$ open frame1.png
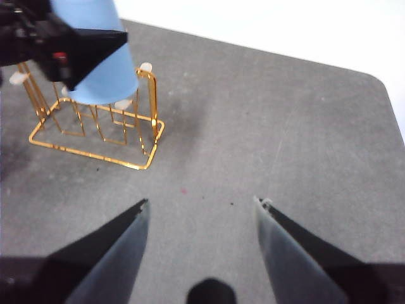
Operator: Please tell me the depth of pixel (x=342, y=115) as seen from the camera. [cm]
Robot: 70.0 cm
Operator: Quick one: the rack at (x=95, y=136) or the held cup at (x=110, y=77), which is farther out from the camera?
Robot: The rack
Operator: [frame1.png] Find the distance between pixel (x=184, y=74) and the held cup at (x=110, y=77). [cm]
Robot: 40.4 cm
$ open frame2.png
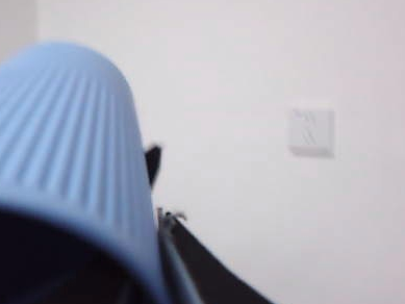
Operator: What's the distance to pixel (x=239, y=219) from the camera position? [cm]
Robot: 103.8 cm
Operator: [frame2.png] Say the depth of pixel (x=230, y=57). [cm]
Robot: 99.3 cm
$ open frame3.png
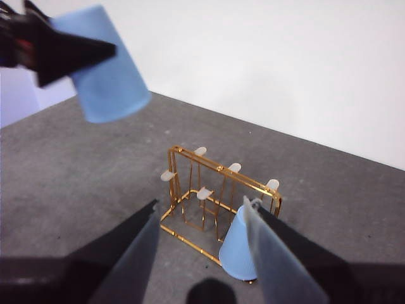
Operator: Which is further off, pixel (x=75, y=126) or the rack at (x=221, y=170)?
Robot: Pixel (x=75, y=126)
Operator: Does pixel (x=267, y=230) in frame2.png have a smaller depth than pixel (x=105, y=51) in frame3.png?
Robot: No
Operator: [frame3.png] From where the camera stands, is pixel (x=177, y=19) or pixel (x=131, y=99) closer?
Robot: Pixel (x=131, y=99)
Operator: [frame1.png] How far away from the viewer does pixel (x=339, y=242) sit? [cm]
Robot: 48.8 cm
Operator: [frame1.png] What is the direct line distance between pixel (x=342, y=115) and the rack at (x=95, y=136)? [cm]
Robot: 56.9 cm
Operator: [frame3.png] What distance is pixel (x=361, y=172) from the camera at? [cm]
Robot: 75.6 cm
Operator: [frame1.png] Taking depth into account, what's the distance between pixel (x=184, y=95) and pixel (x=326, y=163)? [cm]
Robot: 34.5 cm
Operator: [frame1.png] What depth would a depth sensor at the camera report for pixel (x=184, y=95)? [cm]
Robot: 66.4 cm
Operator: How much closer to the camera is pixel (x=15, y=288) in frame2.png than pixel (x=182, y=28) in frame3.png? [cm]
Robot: 74.3 cm
